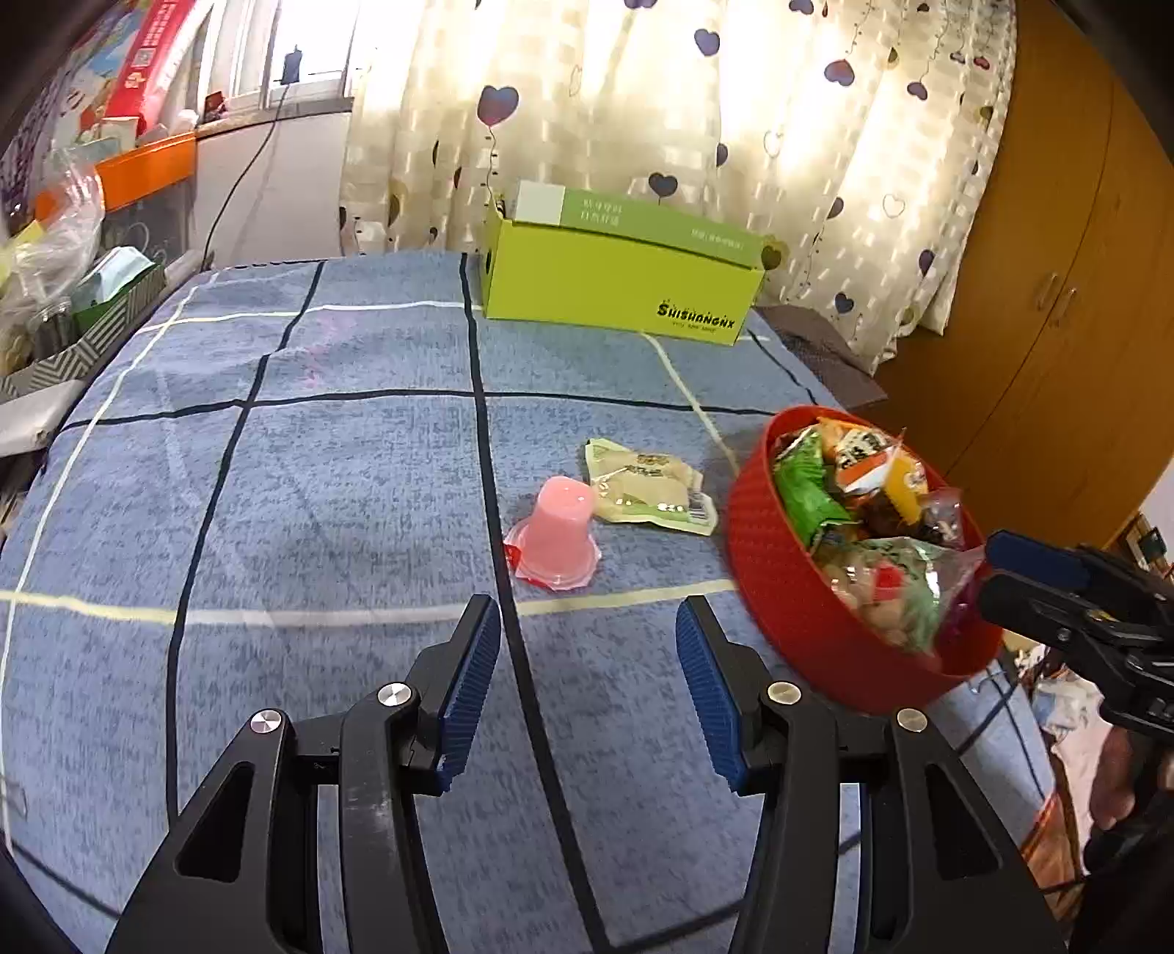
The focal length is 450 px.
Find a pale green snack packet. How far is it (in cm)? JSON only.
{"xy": [637, 488], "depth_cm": 24.3}
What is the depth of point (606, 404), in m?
0.318
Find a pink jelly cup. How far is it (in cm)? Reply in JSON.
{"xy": [556, 548], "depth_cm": 20.1}
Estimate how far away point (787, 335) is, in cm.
65.0
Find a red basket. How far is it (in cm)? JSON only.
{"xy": [821, 637], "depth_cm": 18.2}
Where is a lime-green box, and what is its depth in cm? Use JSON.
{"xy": [548, 269], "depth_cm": 35.8}
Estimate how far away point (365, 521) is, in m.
0.208
